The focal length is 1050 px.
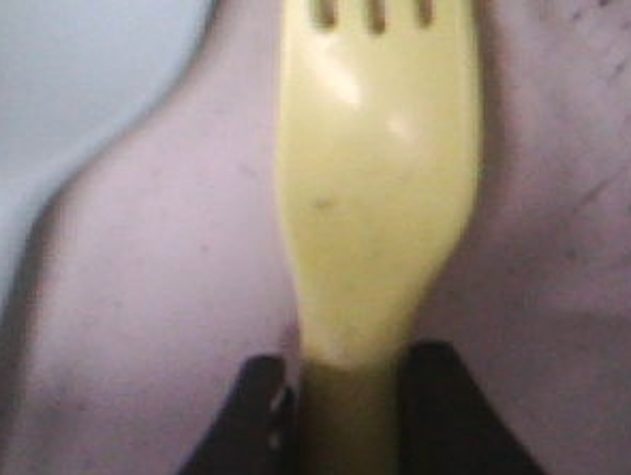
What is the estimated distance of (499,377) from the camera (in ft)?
0.427

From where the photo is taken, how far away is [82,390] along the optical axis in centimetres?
13.3

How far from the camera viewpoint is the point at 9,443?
133 mm

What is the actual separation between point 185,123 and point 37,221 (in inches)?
0.83

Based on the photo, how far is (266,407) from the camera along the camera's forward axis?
0.332ft

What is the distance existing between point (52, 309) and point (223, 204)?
0.025 meters

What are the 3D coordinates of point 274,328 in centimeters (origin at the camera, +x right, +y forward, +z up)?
(-0.5, 13.2, -1.1)

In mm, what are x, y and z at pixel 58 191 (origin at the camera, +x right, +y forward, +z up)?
(-31, 130, 6)

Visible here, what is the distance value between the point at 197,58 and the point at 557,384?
59 millimetres

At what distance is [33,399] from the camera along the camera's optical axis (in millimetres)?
133

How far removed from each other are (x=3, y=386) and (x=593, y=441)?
0.072 m

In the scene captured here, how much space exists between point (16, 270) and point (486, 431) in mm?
61

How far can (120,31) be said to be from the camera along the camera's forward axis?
0.402ft

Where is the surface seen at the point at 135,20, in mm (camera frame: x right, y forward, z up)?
(-21, 122, 25)

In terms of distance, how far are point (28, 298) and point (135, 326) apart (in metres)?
0.013

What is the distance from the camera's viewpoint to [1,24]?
0.124 metres

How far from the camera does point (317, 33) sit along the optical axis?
116 millimetres

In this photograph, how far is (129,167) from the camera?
5.12 inches
